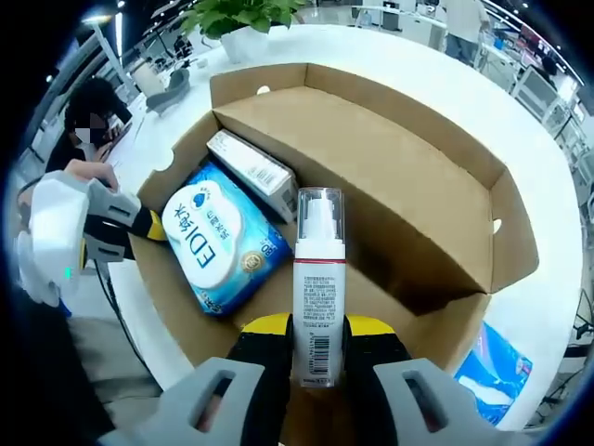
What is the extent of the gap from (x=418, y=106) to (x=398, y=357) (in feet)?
0.755

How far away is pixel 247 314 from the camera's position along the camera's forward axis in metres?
0.174

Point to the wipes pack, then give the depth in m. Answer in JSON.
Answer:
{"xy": [218, 242], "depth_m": 0.143}

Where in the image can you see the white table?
(548,279)

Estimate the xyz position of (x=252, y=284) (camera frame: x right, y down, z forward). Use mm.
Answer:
(-51, 50, 158)

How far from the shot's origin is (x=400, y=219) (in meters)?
0.101

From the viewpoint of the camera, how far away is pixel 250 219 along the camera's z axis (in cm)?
15.4

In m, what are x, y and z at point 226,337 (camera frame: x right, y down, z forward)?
(-0.076, 0.099, 0.142)

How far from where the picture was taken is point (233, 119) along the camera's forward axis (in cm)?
15.2

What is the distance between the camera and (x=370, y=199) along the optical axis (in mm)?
108

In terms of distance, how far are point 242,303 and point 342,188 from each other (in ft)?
0.480

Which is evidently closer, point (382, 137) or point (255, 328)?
point (255, 328)

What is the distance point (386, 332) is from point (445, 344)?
0.048 meters

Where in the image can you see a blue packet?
(497,362)

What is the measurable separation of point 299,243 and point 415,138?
0.580 ft

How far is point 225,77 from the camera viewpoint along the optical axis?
15.0 cm

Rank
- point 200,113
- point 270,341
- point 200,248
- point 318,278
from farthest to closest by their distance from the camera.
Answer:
point 200,113 → point 200,248 → point 318,278 → point 270,341

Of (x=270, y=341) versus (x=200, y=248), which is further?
(x=200, y=248)

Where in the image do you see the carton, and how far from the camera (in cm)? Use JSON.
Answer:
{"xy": [255, 167], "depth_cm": 15.5}

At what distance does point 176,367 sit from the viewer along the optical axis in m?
0.156

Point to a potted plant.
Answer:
[241, 19]

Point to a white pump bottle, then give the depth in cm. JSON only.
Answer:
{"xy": [316, 279], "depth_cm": 9.7}

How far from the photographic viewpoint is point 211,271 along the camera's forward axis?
136mm
